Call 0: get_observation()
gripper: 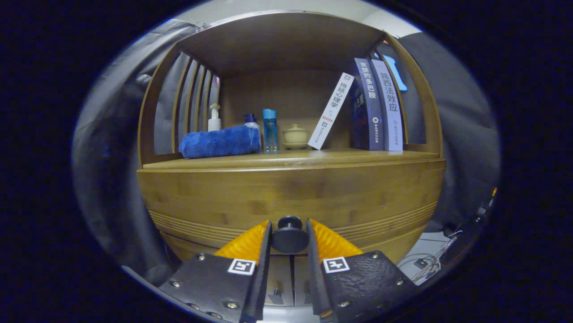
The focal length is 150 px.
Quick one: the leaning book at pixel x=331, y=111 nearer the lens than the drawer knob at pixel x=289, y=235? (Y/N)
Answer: N
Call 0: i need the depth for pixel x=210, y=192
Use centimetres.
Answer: 15.3
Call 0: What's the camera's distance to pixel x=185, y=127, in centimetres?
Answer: 29.6
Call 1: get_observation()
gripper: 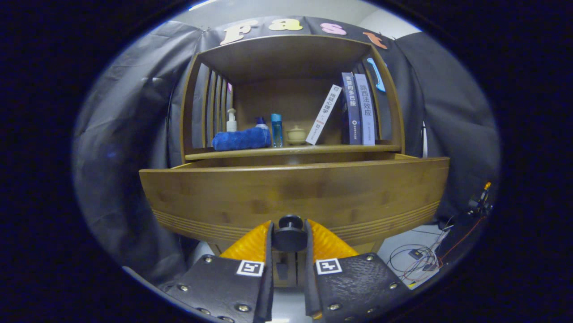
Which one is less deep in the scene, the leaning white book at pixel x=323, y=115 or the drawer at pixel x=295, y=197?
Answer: drawer
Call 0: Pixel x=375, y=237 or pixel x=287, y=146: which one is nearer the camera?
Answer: pixel x=375, y=237
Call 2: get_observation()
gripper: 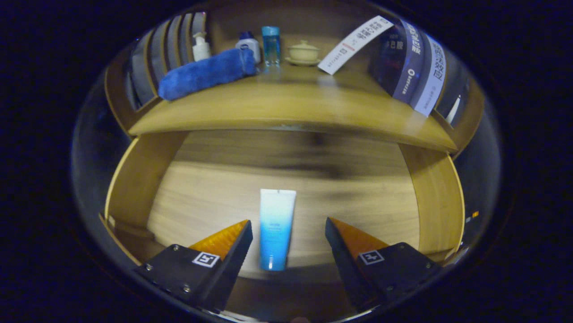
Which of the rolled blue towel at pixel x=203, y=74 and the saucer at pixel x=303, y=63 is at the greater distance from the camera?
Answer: saucer
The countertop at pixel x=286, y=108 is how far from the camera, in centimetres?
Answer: 12.8
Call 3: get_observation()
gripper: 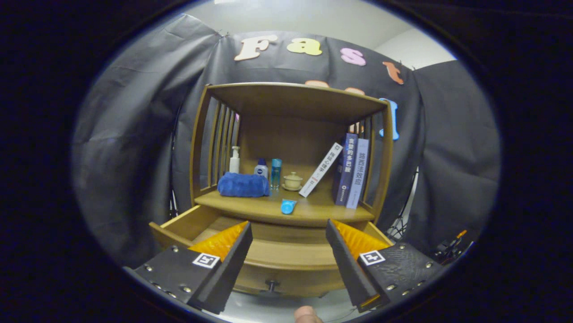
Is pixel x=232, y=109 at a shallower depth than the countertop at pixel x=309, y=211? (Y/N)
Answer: N
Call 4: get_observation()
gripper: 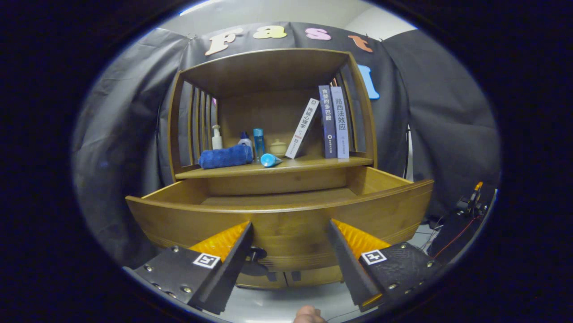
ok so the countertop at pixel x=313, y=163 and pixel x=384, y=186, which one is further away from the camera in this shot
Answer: countertop at pixel x=313, y=163
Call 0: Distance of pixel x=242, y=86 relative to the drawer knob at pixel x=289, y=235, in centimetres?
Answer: 59.3
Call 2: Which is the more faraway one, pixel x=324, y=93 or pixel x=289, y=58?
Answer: pixel x=289, y=58
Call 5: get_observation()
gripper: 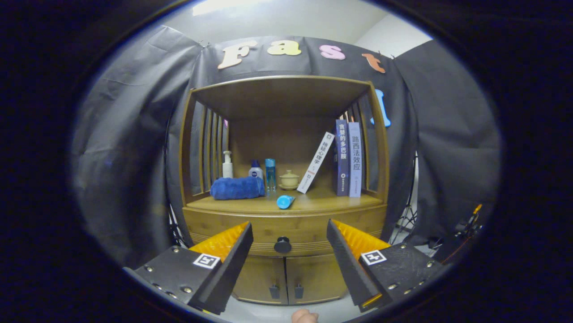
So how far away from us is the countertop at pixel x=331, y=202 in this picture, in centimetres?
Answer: 37.9
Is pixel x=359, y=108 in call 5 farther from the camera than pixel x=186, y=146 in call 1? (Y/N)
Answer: Y
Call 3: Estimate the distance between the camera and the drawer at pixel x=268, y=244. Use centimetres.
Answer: 37.3
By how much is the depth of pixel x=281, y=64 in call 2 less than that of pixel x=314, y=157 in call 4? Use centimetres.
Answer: 26.4
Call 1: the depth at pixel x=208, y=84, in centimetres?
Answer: 36.0
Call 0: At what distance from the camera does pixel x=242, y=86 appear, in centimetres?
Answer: 47.4
